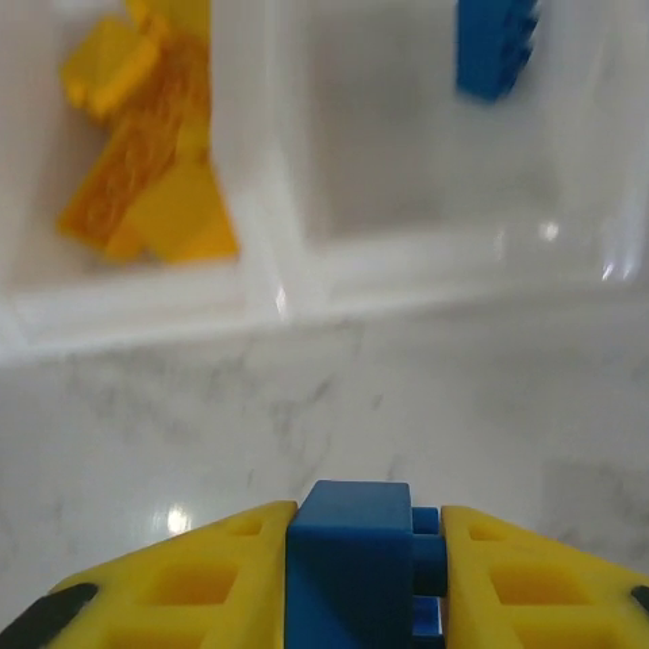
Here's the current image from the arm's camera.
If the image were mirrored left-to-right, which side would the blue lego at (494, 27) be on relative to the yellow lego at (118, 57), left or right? left
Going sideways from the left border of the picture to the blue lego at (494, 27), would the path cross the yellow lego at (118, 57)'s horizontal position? yes
